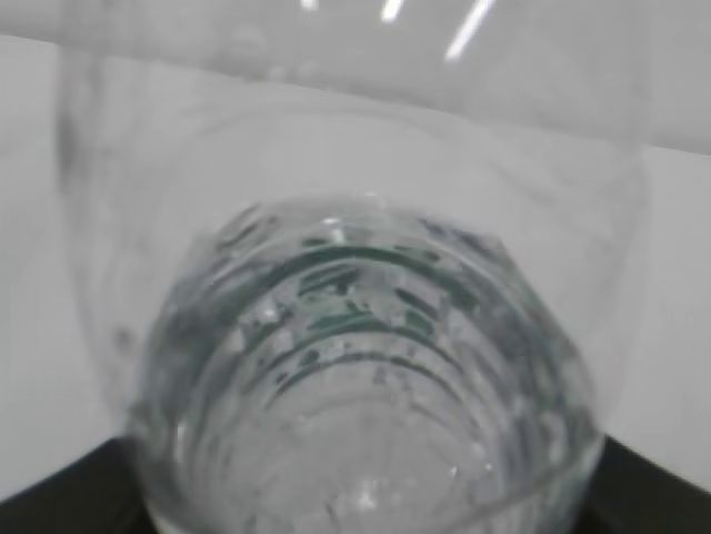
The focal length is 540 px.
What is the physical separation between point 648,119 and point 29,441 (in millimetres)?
423

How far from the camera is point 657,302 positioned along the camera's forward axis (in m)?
0.269

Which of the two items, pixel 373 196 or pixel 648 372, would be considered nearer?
pixel 648 372

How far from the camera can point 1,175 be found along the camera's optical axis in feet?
1.123

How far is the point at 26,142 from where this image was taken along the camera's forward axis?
0.376 metres

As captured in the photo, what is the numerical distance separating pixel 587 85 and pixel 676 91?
60 mm

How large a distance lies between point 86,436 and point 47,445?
0.043ft

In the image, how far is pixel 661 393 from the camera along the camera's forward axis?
0.226 meters

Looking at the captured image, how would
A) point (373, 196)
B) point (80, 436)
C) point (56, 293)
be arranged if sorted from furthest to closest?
1. point (373, 196)
2. point (56, 293)
3. point (80, 436)

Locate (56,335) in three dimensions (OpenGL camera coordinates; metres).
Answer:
(-0.132, -0.039, -0.240)

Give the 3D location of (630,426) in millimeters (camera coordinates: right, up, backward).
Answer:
(105, -70, -213)

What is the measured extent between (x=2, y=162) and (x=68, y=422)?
0.735ft

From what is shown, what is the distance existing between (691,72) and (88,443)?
16.41 inches

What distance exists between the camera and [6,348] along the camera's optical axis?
23.3 centimetres

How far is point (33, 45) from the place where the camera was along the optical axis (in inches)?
20.60

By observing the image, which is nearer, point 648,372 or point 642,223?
point 648,372

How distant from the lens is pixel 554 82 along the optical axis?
40.0cm

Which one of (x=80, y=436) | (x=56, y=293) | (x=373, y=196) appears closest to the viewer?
(x=80, y=436)

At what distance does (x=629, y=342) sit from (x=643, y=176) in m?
0.165

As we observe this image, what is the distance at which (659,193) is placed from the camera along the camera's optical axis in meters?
0.350

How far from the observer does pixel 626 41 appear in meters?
0.380

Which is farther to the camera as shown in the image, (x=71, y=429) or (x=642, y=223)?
(x=642, y=223)

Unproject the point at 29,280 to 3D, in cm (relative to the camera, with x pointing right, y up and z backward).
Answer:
(-16.0, -1.6, -26.7)
